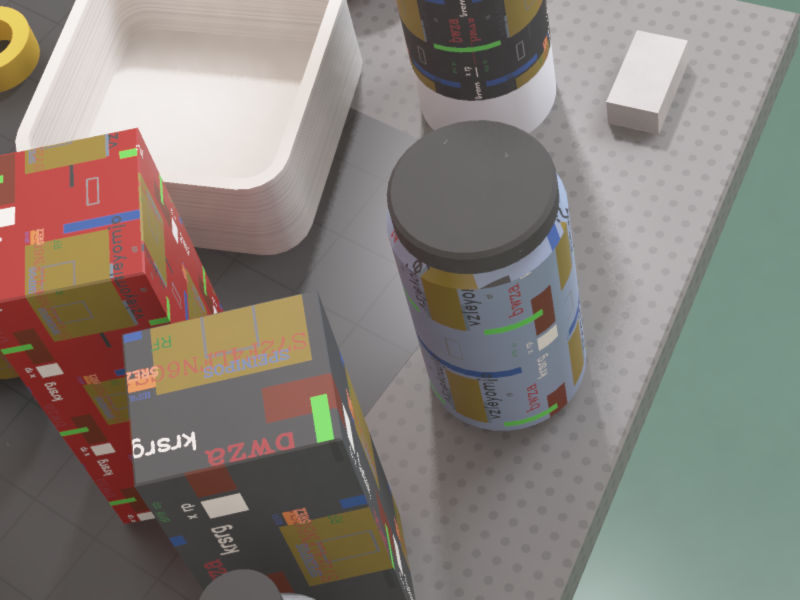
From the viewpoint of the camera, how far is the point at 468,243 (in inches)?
26.31

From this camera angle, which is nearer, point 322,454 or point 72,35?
point 322,454

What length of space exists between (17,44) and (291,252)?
0.740 feet

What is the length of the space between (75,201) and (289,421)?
0.140 metres

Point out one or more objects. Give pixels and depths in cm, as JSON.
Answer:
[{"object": "block", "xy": [647, 82], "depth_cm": 86.9}, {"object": "box", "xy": [91, 288], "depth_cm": 62.9}]

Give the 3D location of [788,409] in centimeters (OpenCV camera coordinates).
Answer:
(36.5, 10.3, 153.4)

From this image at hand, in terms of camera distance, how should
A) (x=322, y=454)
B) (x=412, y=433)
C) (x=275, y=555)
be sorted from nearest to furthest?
1. (x=322, y=454)
2. (x=275, y=555)
3. (x=412, y=433)

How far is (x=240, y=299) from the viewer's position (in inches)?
33.75

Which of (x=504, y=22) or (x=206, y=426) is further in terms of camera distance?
(x=504, y=22)

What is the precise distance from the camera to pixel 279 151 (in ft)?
2.722

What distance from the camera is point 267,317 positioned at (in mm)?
606

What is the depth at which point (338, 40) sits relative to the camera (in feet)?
2.894

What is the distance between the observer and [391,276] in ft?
2.789

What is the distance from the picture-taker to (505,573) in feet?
2.468

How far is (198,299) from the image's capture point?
28.57 inches

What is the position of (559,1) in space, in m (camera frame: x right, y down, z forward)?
(0.091, -0.171, 0.934)

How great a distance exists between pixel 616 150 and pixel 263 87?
206 mm

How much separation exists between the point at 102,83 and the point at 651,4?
12.48 inches
